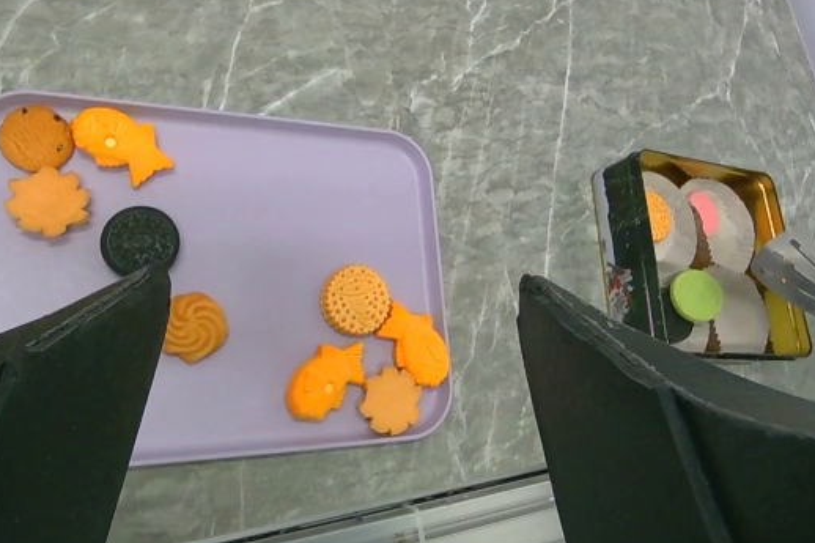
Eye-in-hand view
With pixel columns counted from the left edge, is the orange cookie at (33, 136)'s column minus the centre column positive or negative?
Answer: negative
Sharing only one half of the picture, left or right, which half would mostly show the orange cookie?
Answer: left
